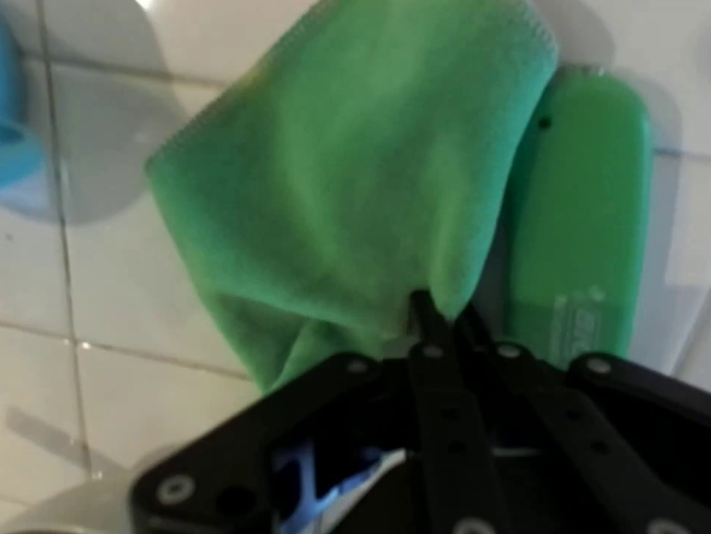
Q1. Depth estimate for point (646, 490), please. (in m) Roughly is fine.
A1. 0.08 meters.

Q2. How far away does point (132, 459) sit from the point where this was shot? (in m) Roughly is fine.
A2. 0.25 meters.

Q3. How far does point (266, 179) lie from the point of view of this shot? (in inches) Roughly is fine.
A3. 7 inches.

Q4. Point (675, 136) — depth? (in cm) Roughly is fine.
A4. 16 centimeters.

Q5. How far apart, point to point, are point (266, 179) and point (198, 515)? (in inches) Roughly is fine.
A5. 4 inches.

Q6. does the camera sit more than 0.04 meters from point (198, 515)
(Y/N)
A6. Y.

